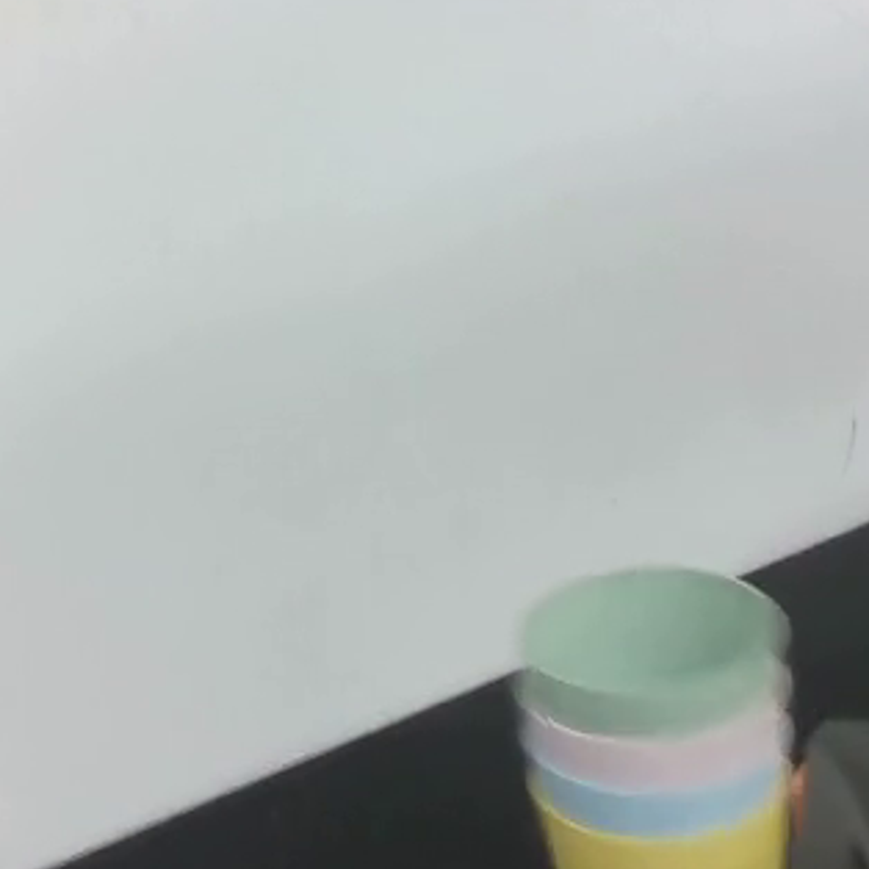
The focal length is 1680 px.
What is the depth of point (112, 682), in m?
0.685
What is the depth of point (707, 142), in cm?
69.4
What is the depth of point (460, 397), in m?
0.696
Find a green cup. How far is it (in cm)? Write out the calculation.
Pixel: (648, 654)
Endpoints: (524, 653), (781, 653)
Span in pixels = 781 - 524 = 257 px
Actual span ≈ 7.7 cm
Distance from the camera = focal length × actual span / span in pixels = 1680 × 7.7 / 257 = 50.3 cm
